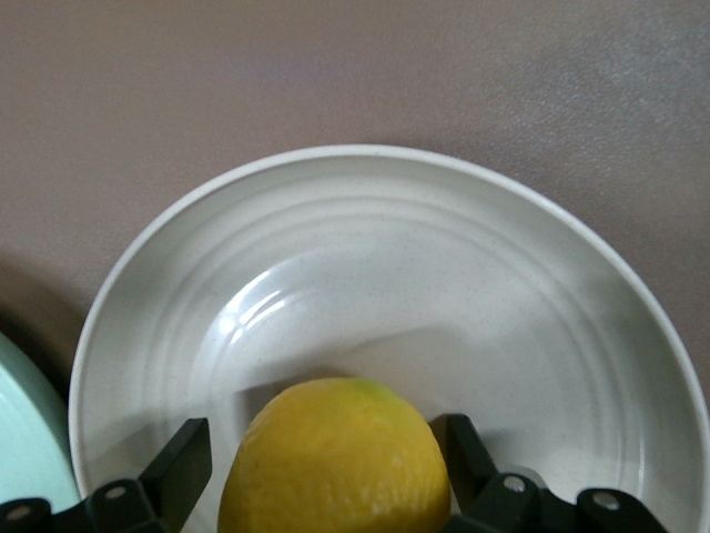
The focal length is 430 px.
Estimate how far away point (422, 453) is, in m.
0.108
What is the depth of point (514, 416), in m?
0.139
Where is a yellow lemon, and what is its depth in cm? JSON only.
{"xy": [334, 468], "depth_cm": 9.9}
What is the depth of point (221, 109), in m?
0.149
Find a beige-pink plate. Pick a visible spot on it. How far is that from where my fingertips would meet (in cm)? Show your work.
Where the fingertips would meet: pixel (329, 424), depth ≈ 16.4 cm
Beige-pink plate: pixel (366, 222), depth ≈ 13.6 cm
Forward = object depth − fingertip depth = 13.6 − 16.4 = -2.8 cm
Right of the fingertips ≈ 1.4 cm
Down from the fingertips ≈ -7.4 cm
Total distance = √(forward² + right² + down²) = √((-2.8)² + 1.4² + (-7.4)²) = 8.0 cm
